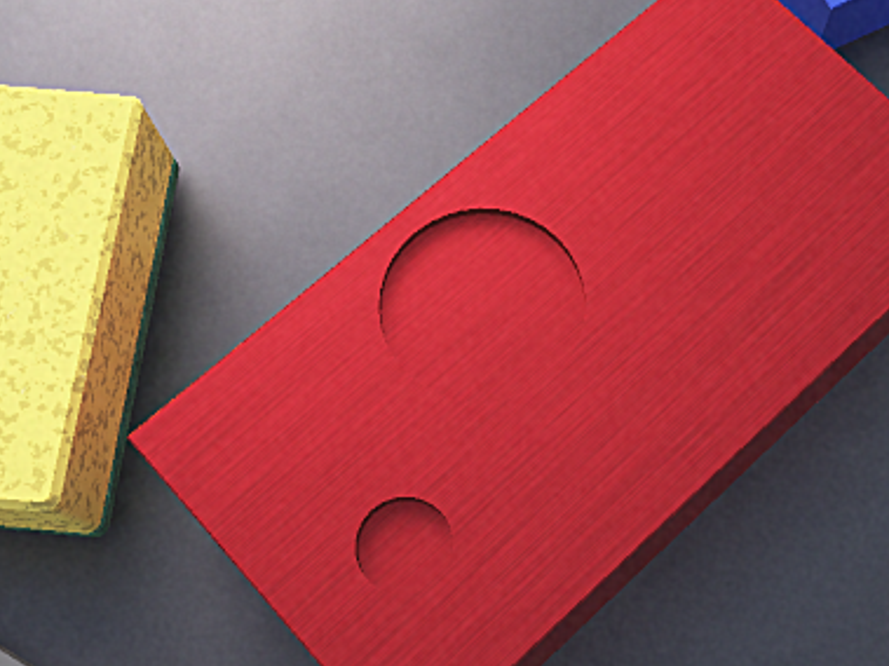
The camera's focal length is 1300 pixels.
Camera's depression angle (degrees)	71
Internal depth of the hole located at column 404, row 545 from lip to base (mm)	4
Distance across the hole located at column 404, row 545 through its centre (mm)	20
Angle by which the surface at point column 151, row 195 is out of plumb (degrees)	0
